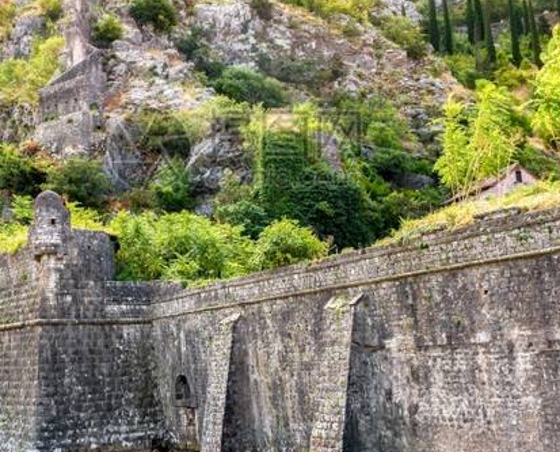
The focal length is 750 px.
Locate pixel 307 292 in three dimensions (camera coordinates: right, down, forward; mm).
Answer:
(541, 1343, 15869)

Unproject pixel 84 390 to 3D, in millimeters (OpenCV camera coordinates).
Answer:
(-5335, 4428, 20788)

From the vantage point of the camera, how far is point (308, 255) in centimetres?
2602

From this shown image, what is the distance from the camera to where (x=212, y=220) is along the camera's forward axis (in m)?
35.8

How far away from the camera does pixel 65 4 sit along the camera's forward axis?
54.1 m

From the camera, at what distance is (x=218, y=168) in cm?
3955

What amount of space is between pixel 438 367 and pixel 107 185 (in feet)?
90.1

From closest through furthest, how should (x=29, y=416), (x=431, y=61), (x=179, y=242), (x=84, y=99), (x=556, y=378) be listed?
(x=556, y=378) → (x=29, y=416) → (x=179, y=242) → (x=84, y=99) → (x=431, y=61)

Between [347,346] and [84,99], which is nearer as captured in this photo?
[347,346]

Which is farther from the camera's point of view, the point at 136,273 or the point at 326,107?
the point at 326,107

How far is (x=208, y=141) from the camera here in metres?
40.2

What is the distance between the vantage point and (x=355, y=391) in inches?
544

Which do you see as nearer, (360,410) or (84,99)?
(360,410)

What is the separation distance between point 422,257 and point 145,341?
11334mm

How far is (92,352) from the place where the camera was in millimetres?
21091

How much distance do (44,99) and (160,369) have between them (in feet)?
86.1

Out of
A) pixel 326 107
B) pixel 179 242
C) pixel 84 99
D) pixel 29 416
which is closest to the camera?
pixel 29 416

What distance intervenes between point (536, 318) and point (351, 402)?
3.84 metres

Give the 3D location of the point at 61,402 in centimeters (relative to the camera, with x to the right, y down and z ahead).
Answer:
(-585, 467, 2040)

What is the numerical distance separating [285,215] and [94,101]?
14396 mm

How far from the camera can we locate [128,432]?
21164 mm

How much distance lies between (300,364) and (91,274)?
8148 millimetres

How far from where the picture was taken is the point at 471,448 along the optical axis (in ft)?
40.1
